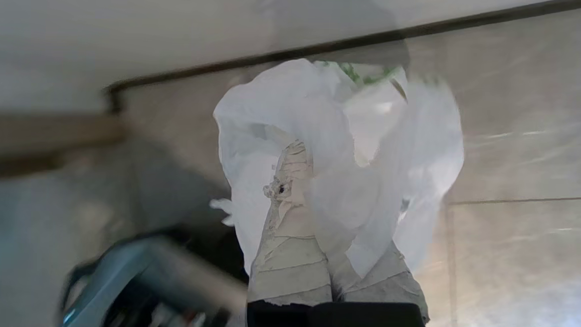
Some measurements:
The estimated depth of the spot at (x=126, y=153) from the camera is 93 cm.
Looking at the spot at (x=5, y=253) and the spot at (x=184, y=181), the one further back is the spot at (x=5, y=253).
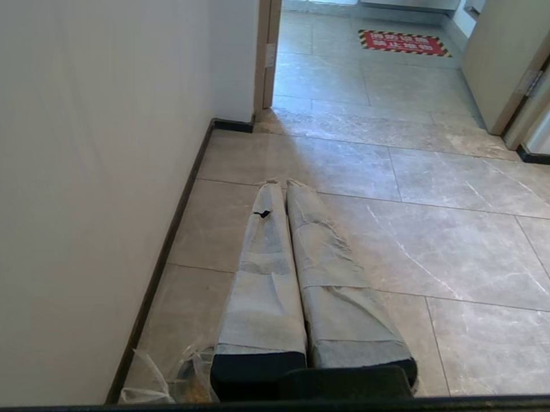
The estimated depth of the spot at (x=397, y=309) from the camera is 106 cm.
Looking at the spot at (x=442, y=230) and the spot at (x=460, y=46), the one further back is the spot at (x=460, y=46).
